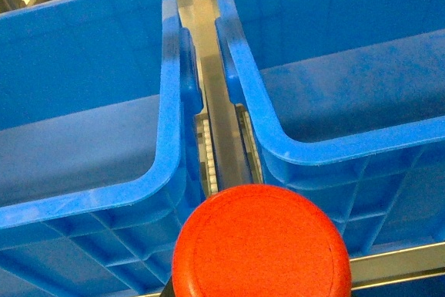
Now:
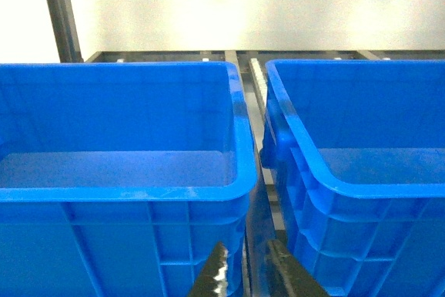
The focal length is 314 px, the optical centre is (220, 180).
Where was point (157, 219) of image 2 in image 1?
[72, 231]
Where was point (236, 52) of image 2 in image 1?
out of view
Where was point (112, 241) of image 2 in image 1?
[39, 256]
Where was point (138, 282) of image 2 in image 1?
[96, 281]
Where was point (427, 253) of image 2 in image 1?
[429, 197]
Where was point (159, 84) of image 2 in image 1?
[89, 23]
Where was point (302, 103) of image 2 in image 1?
[271, 7]
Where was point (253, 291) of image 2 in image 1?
hidden
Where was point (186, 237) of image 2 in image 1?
[120, 240]
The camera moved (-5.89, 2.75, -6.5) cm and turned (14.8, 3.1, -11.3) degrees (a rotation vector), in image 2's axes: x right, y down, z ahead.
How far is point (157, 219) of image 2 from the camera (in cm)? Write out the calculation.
Same point in image 1: (72, 231)
Lens distortion: small
Corrected for the turn = (72, 231) rotated by (-14.8, -3.1, 11.3) degrees = (23, 286)
Disparity in x = 23 - 157 = -134 px
Pixels from centre = 23 - 220 = -197 px
Depth = (focal length * move right - pixels from centre * move ahead) / disparity = (314 * (-5.89) - (-197) * (-6.5)) / (-134) = (-1849.46 - 1280.5) / (-134) = -3129.96 / (-134) = 23.4 cm
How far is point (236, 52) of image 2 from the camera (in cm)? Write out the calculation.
Same point in image 1: out of view, so can't triangulate
Depth by eye ~ 104.8 cm
